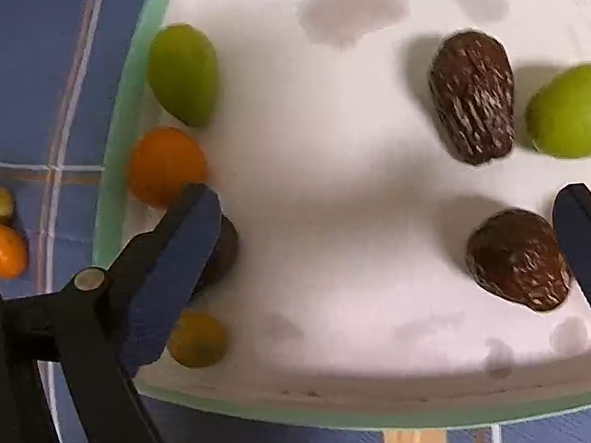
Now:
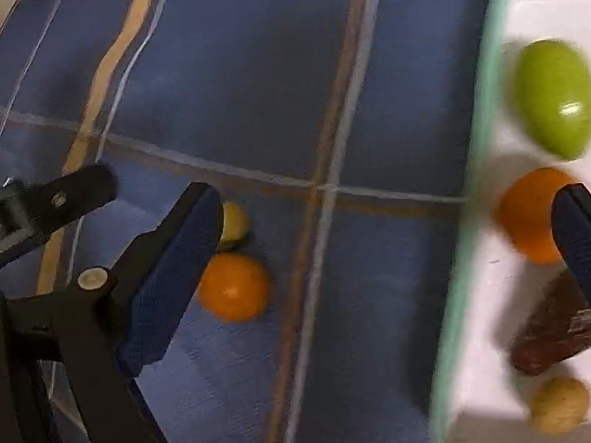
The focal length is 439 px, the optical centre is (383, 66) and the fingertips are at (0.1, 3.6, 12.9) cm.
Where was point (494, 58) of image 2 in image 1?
[141, 50]
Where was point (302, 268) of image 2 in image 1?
[43, 233]
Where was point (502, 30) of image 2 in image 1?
[155, 26]
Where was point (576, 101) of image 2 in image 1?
[187, 77]
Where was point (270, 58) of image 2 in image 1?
[33, 74]
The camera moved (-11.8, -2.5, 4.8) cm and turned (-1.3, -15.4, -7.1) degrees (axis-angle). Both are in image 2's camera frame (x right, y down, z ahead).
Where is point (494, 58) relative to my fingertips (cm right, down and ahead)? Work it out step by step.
Same point in image 1: (141, 50)
Lens distortion: too large to triangulate
Depth ≈ 19.4 cm
Right of the camera ≈ 5.1 cm
Down from the camera ≈ -0.3 cm
From the fingertips = (right, down, depth) − fingertips = (5.1, -0.3, 19.4) − (0.1, 3.6, 12.9) = (5.0, -3.9, 6.5) cm
Would the fingertips close on that exact spot? no
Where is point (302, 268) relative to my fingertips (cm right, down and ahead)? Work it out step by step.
Same point in image 1: (43, 233)
Lens distortion: too large to triangulate
Depth ≈ 19.6 cm
Right of the camera ≈ -4.0 cm
Down from the camera ≈ 9.9 cm
From the fingertips = (right, down, depth) − fingertips = (-4.0, 9.9, 19.6) − (0.1, 3.6, 12.9) = (-4.1, 6.3, 6.7) cm
Would the fingertips close on that exact spot? no
